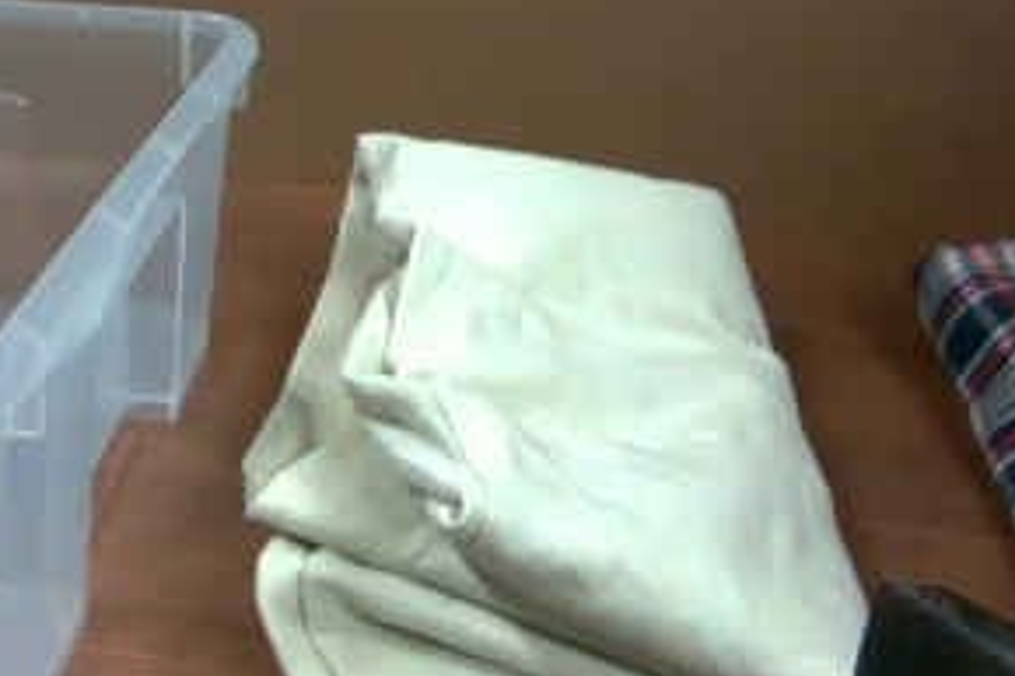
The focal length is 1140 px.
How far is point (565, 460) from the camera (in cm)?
31.3
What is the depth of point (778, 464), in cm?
35.1
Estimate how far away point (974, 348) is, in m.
0.449
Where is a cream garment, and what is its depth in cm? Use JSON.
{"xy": [558, 576], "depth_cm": 28.1}
